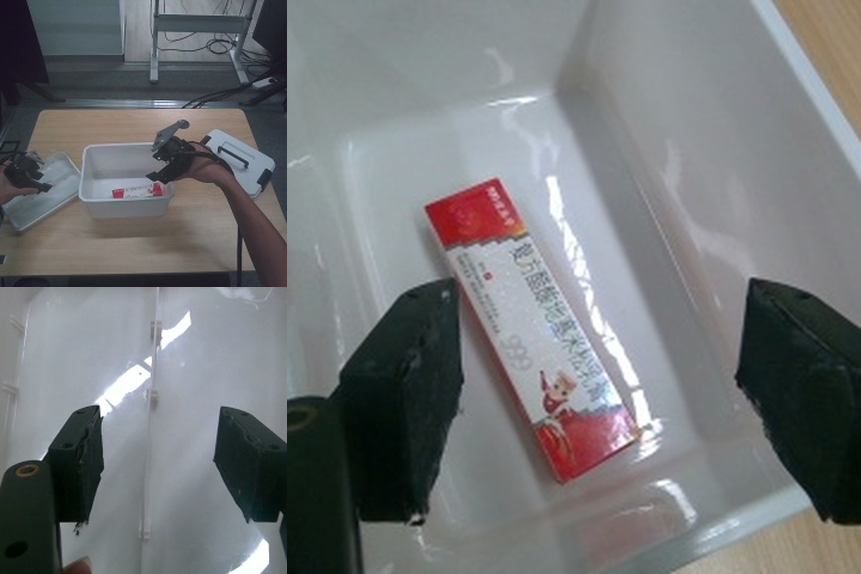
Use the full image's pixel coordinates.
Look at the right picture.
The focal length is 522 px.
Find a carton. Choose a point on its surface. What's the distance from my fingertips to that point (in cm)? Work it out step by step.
Where the fingertips would meet: at (597, 316), depth ≈ 11.2 cm
Carton: at (536, 326), depth ≈ 23.5 cm
Forward = object depth - fingertip depth = 23.5 - 11.2 = 12.3 cm
Right of the fingertips ≈ -1.8 cm
Down from the fingertips ≈ 1.2 cm
Total distance = √(forward² + right² + down²) = √(12.3² + (-1.8)² + 1.2²) = 12.5 cm
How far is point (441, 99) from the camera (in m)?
0.283
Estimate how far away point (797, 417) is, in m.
0.082
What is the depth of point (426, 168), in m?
0.283
